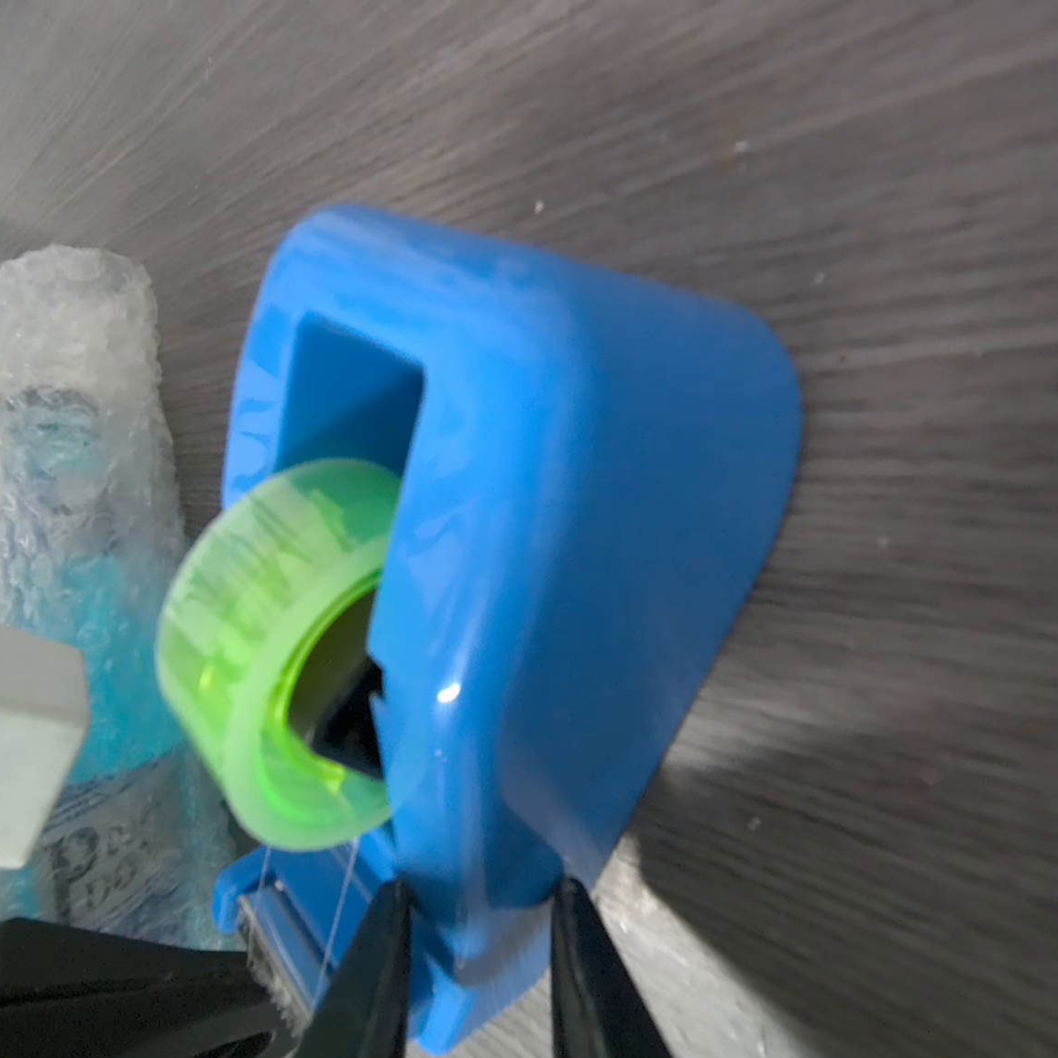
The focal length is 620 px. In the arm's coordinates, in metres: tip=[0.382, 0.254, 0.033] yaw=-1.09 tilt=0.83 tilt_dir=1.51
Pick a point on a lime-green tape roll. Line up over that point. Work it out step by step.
Lime-green tape roll: pixel (270, 658)
Spot straight below the gripper: (498, 905)
Error right in the picture ≈ -0.003 m
Error up in the picture ≈ 0.041 m
Picture right, in the arm's axes = (cos(yaw), sin(yaw)) = (cos(-1.09), sin(-1.09)) = (0.462, -0.887)
Picture up, in the arm's axes = (-sin(yaw), cos(yaw)) = (0.887, 0.462)
Move = error right × picture right + error up × picture up = -0.003 × (0.462, -0.887) + 0.041 × (0.887, 0.462) = (0.035, 0.022) m
Goal = tip + move = (0.382, 0.254) + (0.035, 0.022) = (0.417, 0.276) m
Length of the move = √(0.035² + 0.022²) = 0.041 m
Already lined up (within 0.02 m)? 0.041 ≥ 0.02, so no
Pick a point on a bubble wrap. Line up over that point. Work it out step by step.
Bubble wrap: pixel (45, 382)
Spot straight below the gripper: (498, 905)
Error right in the picture ≈ -0.159 m
Error up in the picture ≈ 0.091 m
Picture right, in the arm's axes = (cos(yaw), sin(yaw)) = (cos(-1.09), sin(-1.09)) = (0.462, -0.887)
Picture up, in the arm's axes = (-sin(yaw), cos(yaw)) = (0.887, 0.462)
Move = error right × picture right + error up × picture up = -0.159 × (0.462, -0.887) + 0.091 × (0.887, 0.462) = (0.007, 0.183) m
Goal = tip + move = (0.382, 0.254) + (0.007, 0.183) = (0.389, 0.437) m
Length of the move = √(0.007² + 0.183²) = 0.183 m
Already lined up (within 0.02 m)? 0.183 ≥ 0.02, so no
